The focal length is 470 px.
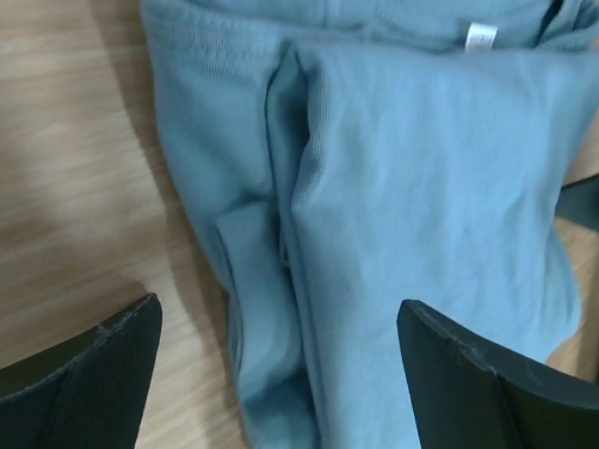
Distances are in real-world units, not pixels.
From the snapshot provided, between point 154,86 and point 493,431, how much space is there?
0.120m

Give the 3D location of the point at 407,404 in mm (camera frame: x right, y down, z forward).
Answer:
(42, 69, 177)

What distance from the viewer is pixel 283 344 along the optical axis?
0.163 metres

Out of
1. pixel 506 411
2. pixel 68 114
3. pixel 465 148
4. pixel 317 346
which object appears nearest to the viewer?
pixel 506 411

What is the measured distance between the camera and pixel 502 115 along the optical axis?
19.6 cm

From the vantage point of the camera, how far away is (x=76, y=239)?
0.129m

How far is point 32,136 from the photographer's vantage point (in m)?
0.117

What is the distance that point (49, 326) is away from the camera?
0.129 meters

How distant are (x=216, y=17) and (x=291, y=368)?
12.0cm

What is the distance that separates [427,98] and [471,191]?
0.166 feet

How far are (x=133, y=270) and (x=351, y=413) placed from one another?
0.088 metres

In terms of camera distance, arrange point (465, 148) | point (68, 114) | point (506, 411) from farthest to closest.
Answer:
point (465, 148), point (68, 114), point (506, 411)

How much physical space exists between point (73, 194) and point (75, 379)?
0.059 m

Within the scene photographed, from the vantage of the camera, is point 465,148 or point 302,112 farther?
point 465,148

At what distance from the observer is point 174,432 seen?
16.5 centimetres

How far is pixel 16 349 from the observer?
0.125m

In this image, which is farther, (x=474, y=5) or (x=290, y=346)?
(x=474, y=5)

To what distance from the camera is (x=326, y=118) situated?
134 millimetres

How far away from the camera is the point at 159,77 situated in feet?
0.408

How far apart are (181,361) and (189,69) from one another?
97 millimetres

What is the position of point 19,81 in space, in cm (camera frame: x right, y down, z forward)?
(-6.8, -3.5, 11.3)

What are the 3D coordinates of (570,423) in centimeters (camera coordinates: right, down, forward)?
(3.5, 2.6, 5.9)

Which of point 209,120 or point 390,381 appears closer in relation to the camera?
point 209,120
